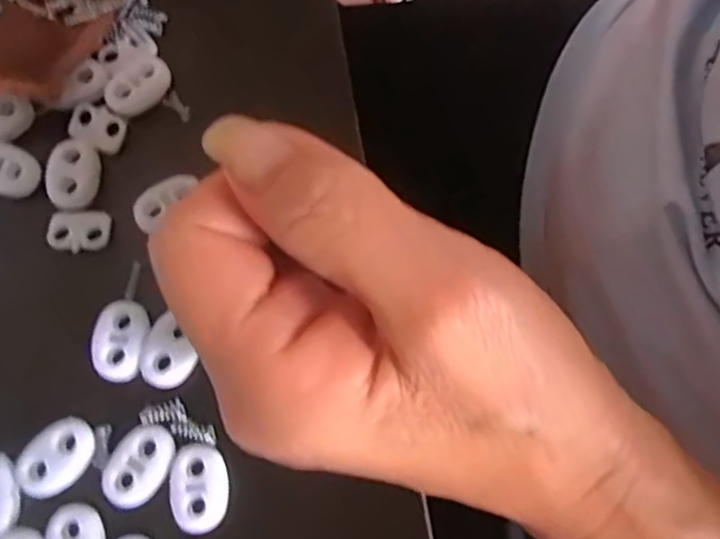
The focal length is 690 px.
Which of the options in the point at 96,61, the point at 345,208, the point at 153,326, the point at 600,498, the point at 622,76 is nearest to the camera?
the point at 345,208

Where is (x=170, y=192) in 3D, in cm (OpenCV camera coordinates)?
(-5.9, -2.4, 21.8)

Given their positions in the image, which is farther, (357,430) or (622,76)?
(622,76)

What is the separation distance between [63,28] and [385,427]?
0.18 metres

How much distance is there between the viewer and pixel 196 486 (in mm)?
195

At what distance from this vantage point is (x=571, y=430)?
0.465 ft

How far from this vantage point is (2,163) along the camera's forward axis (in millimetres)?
224

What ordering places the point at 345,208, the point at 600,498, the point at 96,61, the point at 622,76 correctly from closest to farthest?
the point at 345,208 < the point at 600,498 < the point at 96,61 < the point at 622,76

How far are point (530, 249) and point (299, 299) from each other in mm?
231

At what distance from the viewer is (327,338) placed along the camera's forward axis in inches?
5.27

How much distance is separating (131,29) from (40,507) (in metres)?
0.15

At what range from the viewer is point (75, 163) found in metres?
0.22

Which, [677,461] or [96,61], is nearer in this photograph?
[677,461]

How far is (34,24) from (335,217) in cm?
16.6

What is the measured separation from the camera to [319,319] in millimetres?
138

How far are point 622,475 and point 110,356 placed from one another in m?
0.14

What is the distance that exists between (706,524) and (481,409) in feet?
0.20

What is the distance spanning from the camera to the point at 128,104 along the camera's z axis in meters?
0.23

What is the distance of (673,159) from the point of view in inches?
9.73

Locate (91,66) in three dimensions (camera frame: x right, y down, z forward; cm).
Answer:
(-8.8, -6.7, 23.1)

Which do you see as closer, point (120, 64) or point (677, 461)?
point (677, 461)

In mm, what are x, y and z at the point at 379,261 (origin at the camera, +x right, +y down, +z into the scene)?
(4, -1, 126)

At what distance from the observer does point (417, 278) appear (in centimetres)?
12.4
